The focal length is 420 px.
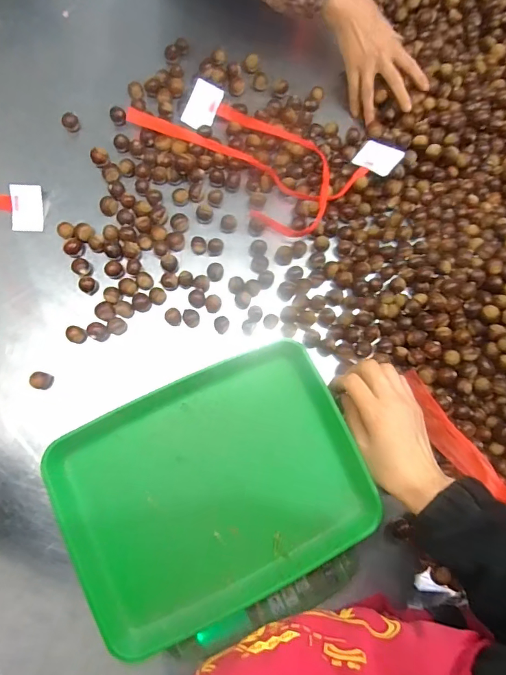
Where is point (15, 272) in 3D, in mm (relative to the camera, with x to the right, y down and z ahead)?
(-316, -86, 562)

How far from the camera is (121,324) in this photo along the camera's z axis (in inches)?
21.63

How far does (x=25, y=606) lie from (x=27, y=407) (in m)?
0.225

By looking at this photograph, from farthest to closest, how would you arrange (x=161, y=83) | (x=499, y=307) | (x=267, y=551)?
1. (x=161, y=83)
2. (x=499, y=307)
3. (x=267, y=551)

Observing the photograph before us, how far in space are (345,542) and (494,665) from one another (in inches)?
7.48

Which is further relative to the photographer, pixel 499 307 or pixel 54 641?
pixel 499 307

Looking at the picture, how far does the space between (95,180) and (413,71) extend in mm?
477

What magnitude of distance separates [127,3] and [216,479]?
28.66 inches

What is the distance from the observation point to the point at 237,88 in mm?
626

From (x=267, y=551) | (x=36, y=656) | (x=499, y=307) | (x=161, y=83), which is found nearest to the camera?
(x=267, y=551)

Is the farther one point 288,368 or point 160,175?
point 160,175

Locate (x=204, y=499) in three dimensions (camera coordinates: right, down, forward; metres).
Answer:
(-0.050, 0.167, 0.434)

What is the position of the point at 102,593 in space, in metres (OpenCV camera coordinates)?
(-0.144, 0.245, 0.404)

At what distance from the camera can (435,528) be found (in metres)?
0.376

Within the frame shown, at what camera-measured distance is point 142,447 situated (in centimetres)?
43.8

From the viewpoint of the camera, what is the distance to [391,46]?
58.2 cm

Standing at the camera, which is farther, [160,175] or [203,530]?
[160,175]

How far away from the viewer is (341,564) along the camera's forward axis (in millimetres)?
472

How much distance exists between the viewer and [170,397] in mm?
445

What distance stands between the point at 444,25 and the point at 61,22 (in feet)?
1.944

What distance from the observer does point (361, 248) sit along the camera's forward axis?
58.7cm

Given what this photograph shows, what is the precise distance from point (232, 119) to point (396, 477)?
20.72 inches

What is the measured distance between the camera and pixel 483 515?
352 mm
